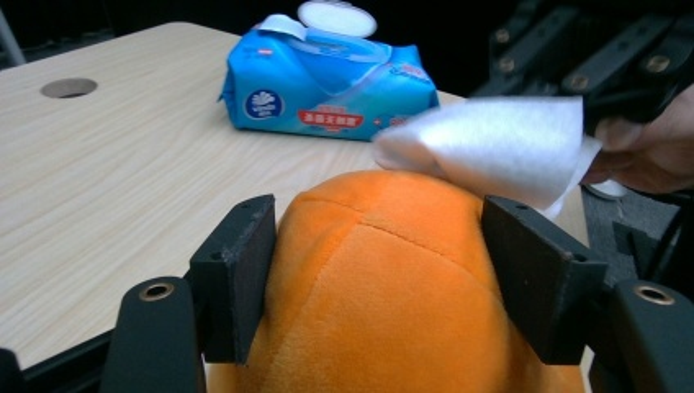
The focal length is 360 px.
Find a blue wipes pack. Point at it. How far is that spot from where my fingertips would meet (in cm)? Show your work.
Where the fingertips would meet: pixel (379, 217), depth ≈ 11.2 cm
Blue wipes pack: pixel (319, 82), depth ≈ 31.3 cm
Ahead = object depth − fingertip depth = 31.3 − 11.2 = 20.1 cm
Right of the fingertips ≈ -3.3 cm
Down from the fingertips ≈ -10.7 cm
Distance = √(ahead² + right² + down²) = √(20.1² + (-3.3)² + (-10.7)²) = 23.0 cm
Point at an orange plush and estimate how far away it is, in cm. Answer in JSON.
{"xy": [387, 321], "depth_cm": 7.2}
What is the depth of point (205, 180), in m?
0.282
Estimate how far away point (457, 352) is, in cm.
7.1
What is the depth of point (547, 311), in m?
0.070
